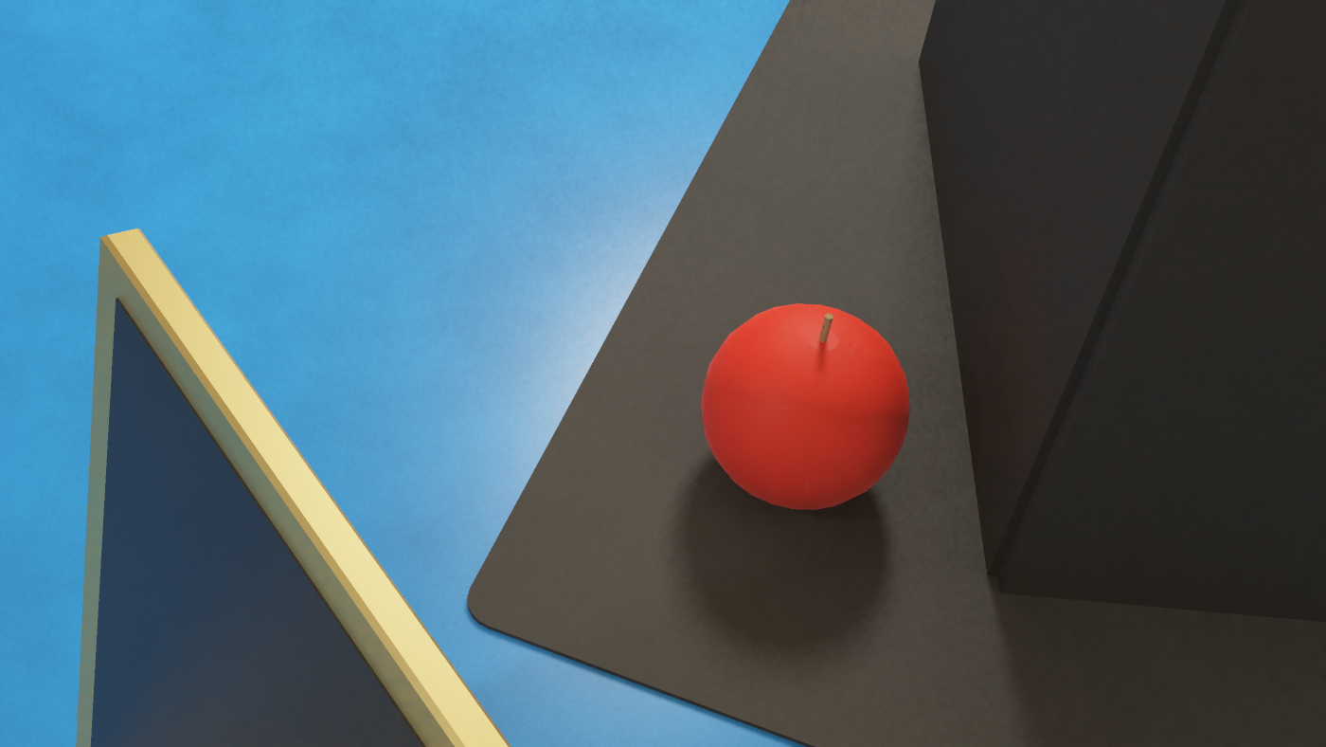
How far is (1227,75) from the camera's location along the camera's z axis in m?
0.44

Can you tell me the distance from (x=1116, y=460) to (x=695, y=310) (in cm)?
17.6

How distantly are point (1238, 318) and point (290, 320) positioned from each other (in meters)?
0.31

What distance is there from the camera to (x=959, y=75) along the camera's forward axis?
0.70 meters

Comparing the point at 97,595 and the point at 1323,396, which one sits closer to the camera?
the point at 97,595

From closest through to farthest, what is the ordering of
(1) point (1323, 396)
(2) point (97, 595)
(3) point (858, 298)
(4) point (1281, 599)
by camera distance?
(2) point (97, 595), (1) point (1323, 396), (4) point (1281, 599), (3) point (858, 298)

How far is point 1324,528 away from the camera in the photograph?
559mm

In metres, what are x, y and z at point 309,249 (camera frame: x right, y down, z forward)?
(-0.126, -0.044, 0.655)

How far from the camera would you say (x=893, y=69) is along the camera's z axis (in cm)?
77.1

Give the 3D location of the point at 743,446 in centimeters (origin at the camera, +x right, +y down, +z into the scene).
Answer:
(2.5, 2.3, 56.6)

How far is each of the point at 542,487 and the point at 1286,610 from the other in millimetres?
243

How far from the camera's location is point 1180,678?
0.57 meters

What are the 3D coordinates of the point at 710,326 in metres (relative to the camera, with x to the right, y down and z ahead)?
(0.017, -0.017, 0.652)

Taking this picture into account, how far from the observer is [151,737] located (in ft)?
1.33

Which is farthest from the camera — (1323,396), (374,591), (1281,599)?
(1281,599)

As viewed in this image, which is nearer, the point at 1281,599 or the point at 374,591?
the point at 374,591

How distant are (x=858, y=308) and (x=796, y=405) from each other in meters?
0.12

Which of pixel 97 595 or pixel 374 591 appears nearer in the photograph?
pixel 374 591

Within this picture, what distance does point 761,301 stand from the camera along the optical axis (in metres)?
0.66

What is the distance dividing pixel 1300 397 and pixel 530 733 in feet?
0.78

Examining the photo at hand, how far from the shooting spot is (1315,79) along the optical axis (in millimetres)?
437

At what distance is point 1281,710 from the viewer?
0.57 m

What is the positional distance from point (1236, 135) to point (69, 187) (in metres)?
0.41
